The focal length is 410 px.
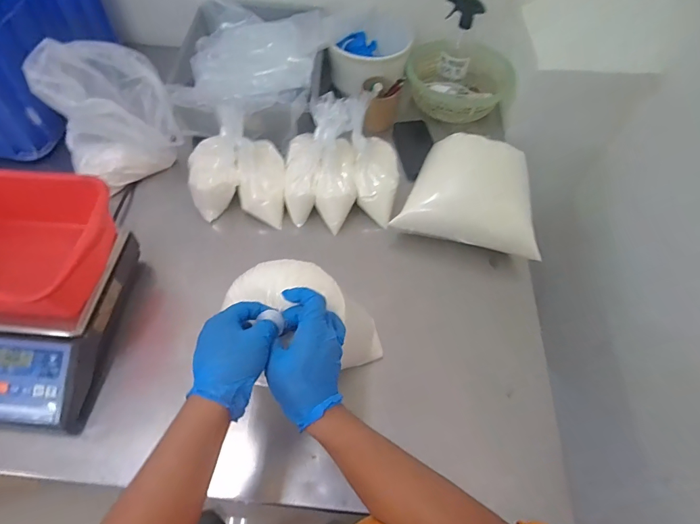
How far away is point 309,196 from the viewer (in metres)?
0.799

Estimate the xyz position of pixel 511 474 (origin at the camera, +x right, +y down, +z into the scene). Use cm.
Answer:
(24.6, 32.8, 62.4)

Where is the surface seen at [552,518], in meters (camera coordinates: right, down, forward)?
(0.286, 0.367, 0.577)

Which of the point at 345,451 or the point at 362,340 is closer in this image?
the point at 345,451

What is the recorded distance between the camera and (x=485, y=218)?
0.777m

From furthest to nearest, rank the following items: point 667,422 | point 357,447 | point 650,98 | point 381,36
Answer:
point 381,36
point 650,98
point 667,422
point 357,447

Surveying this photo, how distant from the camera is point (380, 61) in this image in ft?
3.126

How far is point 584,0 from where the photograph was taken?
1.066 m

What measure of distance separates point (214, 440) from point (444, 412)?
0.447 meters

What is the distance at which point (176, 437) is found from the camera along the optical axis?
1.120 ft

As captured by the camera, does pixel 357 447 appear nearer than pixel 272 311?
Yes

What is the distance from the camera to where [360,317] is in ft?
2.113

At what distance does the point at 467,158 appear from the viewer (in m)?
0.773

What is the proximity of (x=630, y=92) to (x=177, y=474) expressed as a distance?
99.3 centimetres

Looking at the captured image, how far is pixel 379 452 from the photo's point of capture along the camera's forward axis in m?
0.399

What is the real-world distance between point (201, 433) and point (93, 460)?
1.122 ft

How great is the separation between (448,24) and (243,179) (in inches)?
23.88

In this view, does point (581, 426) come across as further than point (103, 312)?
Yes

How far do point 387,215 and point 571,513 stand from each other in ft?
1.811

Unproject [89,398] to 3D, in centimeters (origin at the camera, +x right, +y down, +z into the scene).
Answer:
(-38.1, 20.1, 56.6)

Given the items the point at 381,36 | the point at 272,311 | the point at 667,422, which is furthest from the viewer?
the point at 381,36

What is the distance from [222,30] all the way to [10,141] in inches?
21.81

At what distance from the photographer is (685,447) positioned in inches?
27.06
